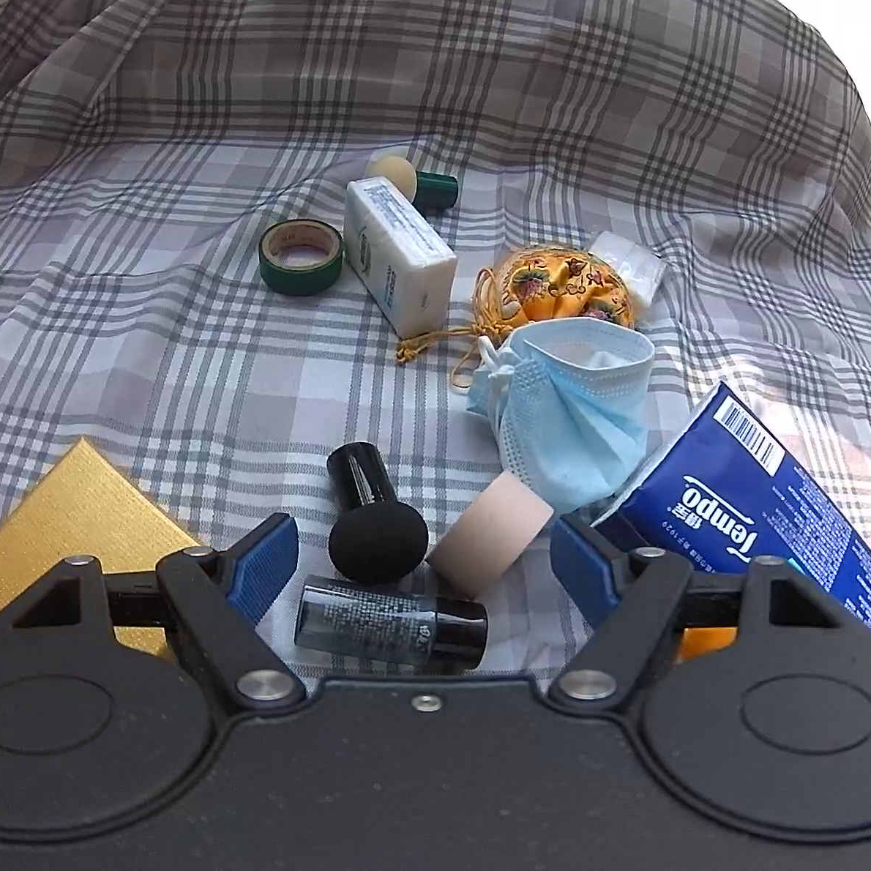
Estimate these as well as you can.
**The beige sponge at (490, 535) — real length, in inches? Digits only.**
1.8

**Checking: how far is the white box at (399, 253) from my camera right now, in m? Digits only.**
0.252

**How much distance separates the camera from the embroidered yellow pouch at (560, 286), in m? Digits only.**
0.265

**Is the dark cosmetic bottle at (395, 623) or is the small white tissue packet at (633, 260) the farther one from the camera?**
small white tissue packet

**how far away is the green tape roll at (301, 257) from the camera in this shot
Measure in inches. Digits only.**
12.0

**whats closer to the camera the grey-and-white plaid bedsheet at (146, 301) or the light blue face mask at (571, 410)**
light blue face mask

